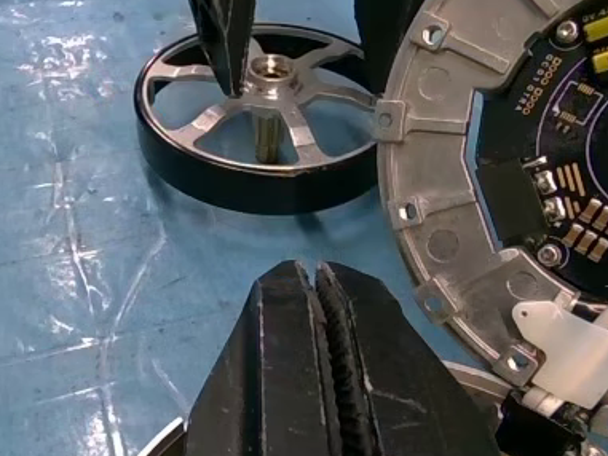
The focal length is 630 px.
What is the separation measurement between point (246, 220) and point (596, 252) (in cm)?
10.9

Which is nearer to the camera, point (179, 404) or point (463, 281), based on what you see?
point (463, 281)

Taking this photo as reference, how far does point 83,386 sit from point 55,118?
117mm

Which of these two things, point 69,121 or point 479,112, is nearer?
point 479,112

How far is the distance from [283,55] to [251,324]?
0.168 meters

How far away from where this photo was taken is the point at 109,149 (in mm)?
214

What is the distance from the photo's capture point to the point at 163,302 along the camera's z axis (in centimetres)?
16.8

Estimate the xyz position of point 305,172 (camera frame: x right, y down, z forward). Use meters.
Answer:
(0.000, -0.016, 0.180)

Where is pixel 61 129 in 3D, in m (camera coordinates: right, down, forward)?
(-0.087, -0.035, 0.219)

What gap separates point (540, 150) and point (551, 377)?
0.127ft

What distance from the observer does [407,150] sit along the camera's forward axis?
4.73 inches

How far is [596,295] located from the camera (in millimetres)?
113

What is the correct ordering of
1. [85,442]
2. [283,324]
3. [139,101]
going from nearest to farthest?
[283,324] < [85,442] < [139,101]

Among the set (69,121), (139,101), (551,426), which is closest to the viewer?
(551,426)

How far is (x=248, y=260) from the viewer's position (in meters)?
0.184

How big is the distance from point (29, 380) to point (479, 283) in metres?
0.104

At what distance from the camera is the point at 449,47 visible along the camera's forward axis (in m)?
0.115

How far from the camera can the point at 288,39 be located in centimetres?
23.1

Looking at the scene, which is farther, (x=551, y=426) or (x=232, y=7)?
(x=232, y=7)

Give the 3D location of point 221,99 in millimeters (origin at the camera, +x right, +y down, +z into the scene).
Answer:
(-31, -48, 232)

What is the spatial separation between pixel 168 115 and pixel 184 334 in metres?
0.090

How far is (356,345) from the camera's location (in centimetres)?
7.4

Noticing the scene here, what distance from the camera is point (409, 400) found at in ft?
0.222
